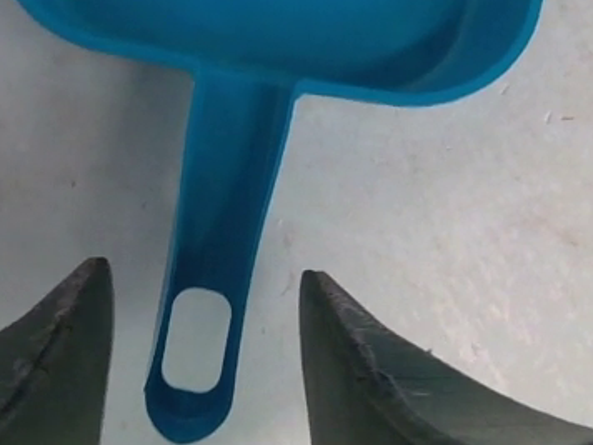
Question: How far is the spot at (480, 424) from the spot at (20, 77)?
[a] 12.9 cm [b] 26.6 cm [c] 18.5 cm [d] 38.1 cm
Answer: a

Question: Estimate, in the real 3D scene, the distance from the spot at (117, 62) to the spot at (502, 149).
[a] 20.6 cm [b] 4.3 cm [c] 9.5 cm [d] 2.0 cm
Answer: c

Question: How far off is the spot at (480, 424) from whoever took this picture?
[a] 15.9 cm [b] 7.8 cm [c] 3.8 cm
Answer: b

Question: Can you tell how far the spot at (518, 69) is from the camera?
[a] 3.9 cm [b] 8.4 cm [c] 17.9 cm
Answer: c

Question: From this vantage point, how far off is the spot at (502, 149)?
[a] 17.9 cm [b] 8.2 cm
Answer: a

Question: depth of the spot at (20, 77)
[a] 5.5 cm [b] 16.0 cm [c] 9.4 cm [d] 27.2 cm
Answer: b

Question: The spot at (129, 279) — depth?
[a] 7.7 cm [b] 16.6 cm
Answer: b

